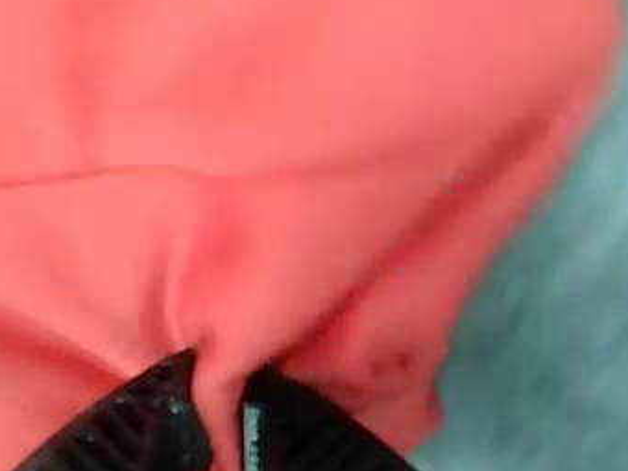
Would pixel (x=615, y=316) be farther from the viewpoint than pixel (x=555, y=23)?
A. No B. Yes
B
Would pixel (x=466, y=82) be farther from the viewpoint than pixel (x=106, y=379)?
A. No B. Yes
A
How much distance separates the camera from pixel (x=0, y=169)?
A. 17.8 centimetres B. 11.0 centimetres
B
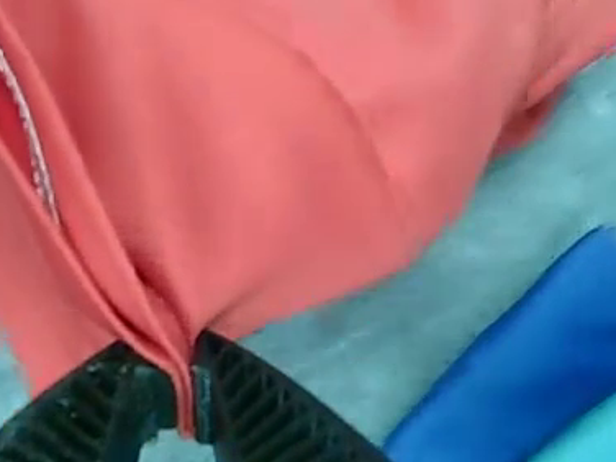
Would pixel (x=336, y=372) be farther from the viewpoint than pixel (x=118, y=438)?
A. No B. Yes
B
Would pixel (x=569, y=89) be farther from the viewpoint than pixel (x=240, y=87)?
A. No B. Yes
B
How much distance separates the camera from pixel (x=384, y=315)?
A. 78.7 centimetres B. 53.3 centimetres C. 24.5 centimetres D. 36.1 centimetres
C
